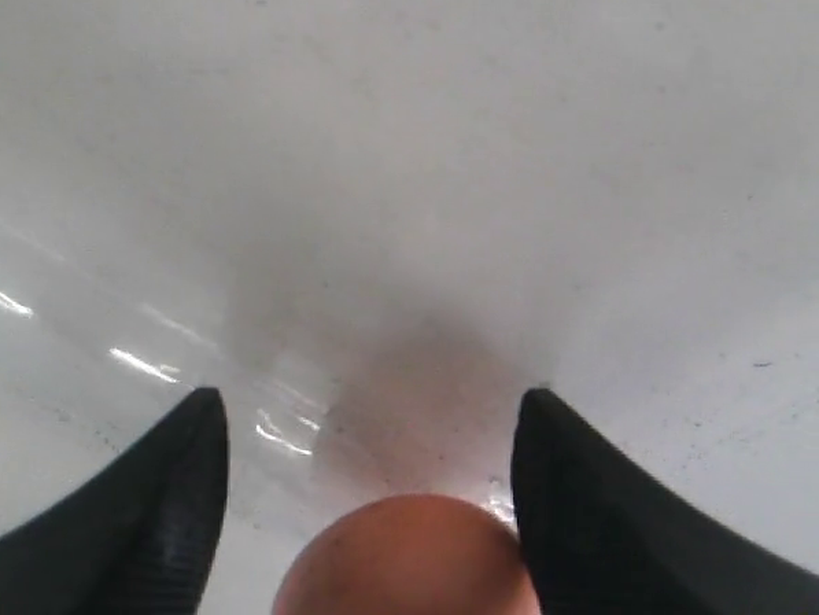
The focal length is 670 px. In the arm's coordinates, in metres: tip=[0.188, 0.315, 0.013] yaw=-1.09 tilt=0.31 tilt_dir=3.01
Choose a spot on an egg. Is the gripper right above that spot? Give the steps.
Egg: pixel (408, 560)
Going straight down, the gripper lands at: (384, 395)
Gap right in the picture ≈ 0.008 m
Gap up in the picture ≈ -0.006 m
Picture right, in the arm's axes = (cos(yaw), sin(yaw)) = (cos(-1.09), sin(-1.09)) = (0.462, -0.887)
Picture up, in the arm's axes = (-sin(yaw), cos(yaw)) = (0.887, 0.462)
Move = gap right · picture right + gap up · picture up = 0.008 · (0.462, -0.887) + (-0.006) · (0.887, 0.462) = (-0.002, -0.010) m
Goal = tip + move = (0.188, 0.315) + (-0.002, -0.010) = (0.186, 0.305) m
Length of the move = √((-0.002)² + (-0.010)²) = 0.010 m
Lined up (within 0.02 m)? 0.010 < 0.02, so yes
